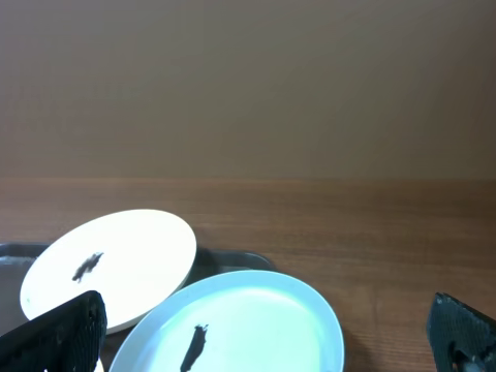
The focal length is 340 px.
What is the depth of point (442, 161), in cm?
56.8
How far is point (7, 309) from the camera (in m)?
0.352
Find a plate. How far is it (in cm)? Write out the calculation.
Position in the image: (247, 321)
Edges: (142, 321), (337, 321)
Apparent span = 337 - 142 = 195 px
Actual span ≈ 17.5 cm
Distance = focal length * actual span / apparent span = 340 * 17.5 / 195 = 30.5 cm
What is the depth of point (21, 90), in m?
0.625
